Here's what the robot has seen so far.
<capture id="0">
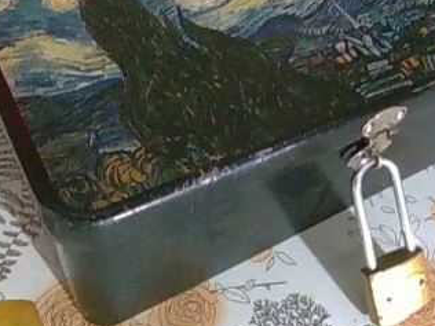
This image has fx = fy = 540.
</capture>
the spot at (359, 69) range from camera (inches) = 8.1
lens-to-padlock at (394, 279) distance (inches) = 8.7
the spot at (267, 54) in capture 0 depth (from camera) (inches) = 8.1
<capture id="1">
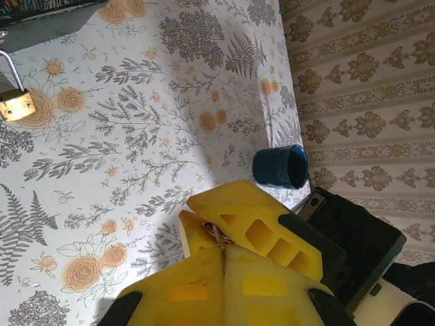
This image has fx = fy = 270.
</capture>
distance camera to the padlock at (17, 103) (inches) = 10.0
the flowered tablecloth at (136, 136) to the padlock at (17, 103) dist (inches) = 5.6
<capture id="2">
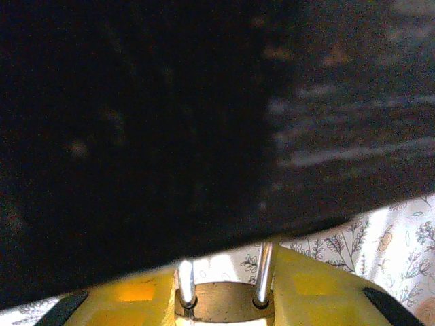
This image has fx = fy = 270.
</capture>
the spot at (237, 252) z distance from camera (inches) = 5.1
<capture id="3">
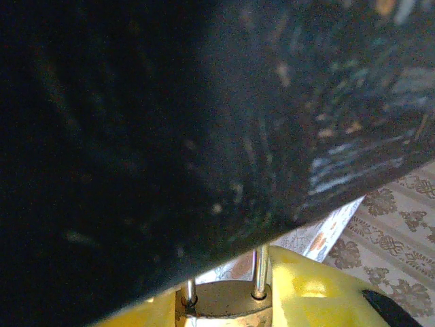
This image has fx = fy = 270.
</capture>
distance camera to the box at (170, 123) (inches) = 1.7
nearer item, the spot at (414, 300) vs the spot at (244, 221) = spot at (244, 221)
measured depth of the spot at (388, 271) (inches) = 21.3
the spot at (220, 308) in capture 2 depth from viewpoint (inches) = 3.0
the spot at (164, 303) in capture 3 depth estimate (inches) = 2.5
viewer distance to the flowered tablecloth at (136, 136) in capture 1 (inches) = 14.5
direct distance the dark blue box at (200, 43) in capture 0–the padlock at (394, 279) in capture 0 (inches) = 5.0
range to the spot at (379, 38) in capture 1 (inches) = 23.7
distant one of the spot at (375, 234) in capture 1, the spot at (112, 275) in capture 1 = spot at (112, 275) in capture 1
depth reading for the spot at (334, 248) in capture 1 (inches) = 4.5
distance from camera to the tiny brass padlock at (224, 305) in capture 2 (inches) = 3.0
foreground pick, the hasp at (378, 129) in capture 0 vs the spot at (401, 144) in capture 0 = hasp at (378, 129) in capture 0
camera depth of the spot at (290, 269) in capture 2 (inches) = 3.0
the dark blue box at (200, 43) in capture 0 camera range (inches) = 8.1
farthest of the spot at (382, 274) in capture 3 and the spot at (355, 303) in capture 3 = spot at (382, 274) in capture 3
